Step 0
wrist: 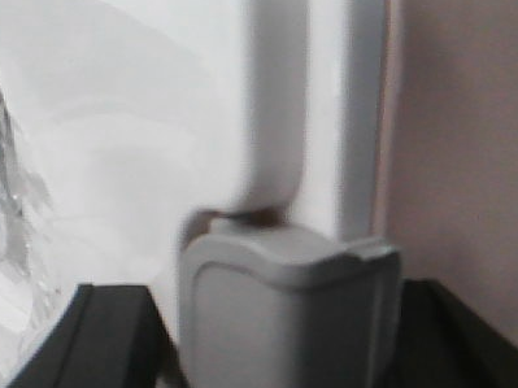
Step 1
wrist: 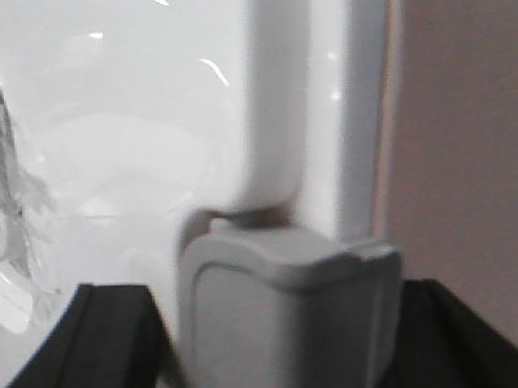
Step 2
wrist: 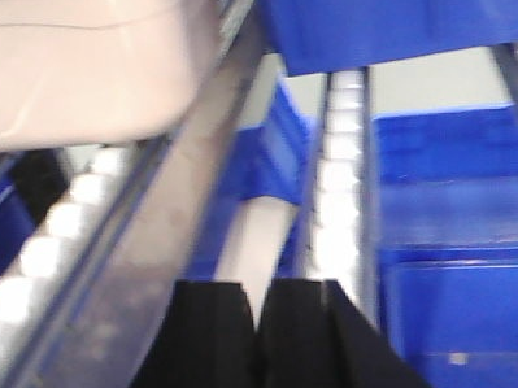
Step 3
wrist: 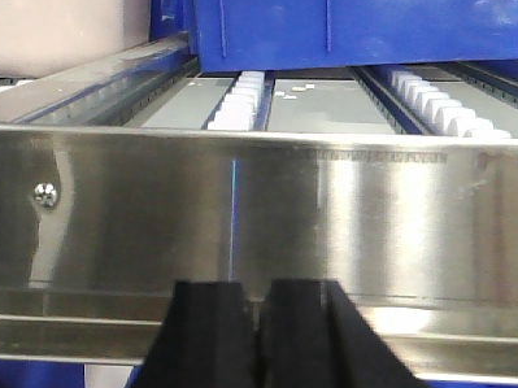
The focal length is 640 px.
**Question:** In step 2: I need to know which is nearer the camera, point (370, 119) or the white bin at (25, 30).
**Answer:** white bin at (25, 30)

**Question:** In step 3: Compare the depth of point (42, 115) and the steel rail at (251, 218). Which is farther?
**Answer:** point (42, 115)

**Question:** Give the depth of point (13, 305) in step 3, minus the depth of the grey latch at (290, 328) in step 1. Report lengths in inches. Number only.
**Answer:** 6.2

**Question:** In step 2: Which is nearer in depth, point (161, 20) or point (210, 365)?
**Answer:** point (210, 365)

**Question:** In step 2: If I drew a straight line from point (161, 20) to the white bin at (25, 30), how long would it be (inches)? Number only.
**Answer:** 3.3

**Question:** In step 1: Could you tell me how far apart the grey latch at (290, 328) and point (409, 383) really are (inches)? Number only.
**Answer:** 0.7

